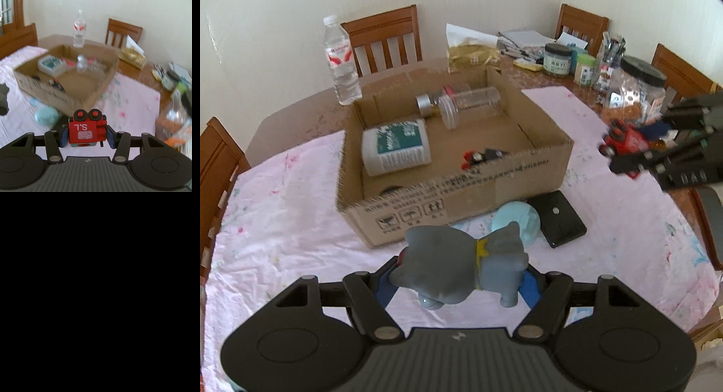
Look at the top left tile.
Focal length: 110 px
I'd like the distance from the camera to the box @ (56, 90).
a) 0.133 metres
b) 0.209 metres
b
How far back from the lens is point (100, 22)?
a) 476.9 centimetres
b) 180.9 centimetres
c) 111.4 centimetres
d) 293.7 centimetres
c
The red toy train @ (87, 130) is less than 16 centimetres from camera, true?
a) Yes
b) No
a
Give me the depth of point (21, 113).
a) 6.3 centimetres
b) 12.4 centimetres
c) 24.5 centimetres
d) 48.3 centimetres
c
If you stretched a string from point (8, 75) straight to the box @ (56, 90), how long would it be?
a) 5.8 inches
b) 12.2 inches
b
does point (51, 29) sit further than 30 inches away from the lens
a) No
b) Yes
b
